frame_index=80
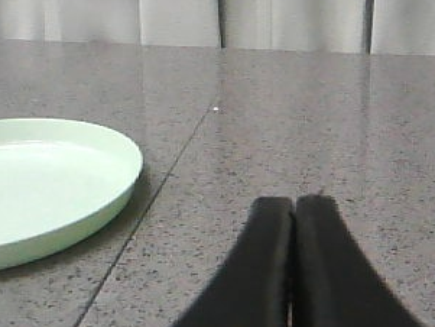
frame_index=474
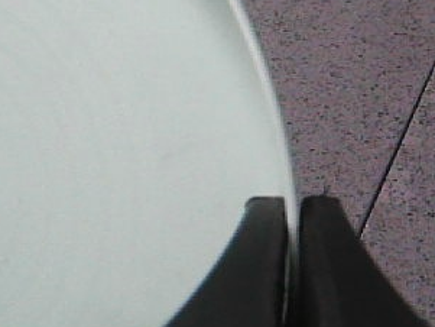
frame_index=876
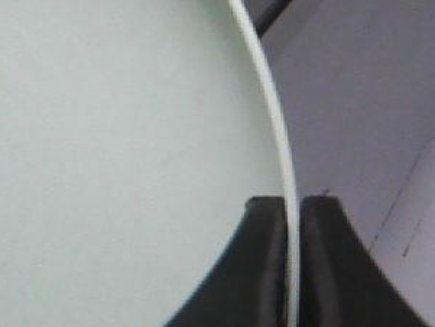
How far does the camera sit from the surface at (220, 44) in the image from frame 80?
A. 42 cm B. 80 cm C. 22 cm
B. 80 cm
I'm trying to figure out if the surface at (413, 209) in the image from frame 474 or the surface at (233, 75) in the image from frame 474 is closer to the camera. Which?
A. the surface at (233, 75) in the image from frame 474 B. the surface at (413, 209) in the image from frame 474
A. the surface at (233, 75) in the image from frame 474
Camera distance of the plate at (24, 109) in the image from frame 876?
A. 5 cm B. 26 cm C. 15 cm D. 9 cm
C. 15 cm
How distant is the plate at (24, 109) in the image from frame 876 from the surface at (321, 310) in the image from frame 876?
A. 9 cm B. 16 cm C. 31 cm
A. 9 cm
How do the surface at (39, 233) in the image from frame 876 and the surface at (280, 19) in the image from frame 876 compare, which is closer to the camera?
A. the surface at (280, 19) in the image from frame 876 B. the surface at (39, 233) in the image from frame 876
B. the surface at (39, 233) in the image from frame 876
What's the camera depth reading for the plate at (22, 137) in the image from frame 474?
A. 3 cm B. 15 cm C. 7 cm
B. 15 cm
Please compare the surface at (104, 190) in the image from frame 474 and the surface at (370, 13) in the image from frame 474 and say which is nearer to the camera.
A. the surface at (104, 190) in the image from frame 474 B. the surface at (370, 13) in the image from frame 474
A. the surface at (104, 190) in the image from frame 474
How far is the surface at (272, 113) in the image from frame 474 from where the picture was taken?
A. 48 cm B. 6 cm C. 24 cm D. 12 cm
D. 12 cm
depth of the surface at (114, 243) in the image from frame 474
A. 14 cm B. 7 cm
A. 14 cm
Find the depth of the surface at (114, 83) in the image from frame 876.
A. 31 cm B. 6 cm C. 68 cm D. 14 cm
D. 14 cm
